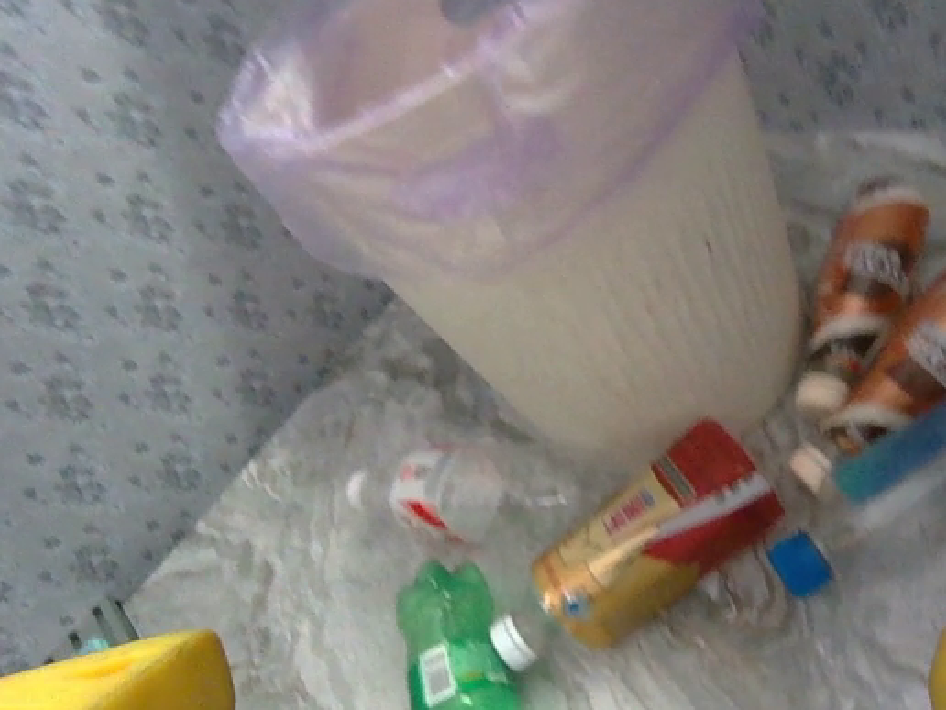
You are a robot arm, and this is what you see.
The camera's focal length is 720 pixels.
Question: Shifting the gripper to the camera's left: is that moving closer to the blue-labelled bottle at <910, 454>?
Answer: no

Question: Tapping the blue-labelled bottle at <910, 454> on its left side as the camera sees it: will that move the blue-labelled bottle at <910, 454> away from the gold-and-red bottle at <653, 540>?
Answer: yes

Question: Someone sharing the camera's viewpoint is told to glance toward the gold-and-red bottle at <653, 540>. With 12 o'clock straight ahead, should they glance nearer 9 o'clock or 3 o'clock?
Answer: 3 o'clock

